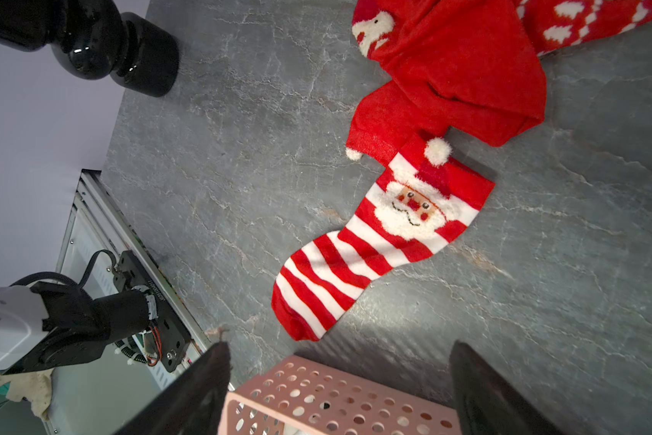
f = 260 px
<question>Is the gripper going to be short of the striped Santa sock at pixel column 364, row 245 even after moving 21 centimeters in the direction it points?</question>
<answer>No.</answer>
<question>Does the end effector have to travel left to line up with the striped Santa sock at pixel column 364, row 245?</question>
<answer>No.</answer>
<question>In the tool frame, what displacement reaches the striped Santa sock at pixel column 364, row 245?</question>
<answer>Right: 2.4 centimeters, down: 4.3 centimeters, forward: 13.7 centimeters.</answer>
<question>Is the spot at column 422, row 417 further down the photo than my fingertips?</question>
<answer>Yes.</answer>
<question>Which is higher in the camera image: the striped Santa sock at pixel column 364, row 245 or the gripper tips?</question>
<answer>The striped Santa sock at pixel column 364, row 245.</answer>
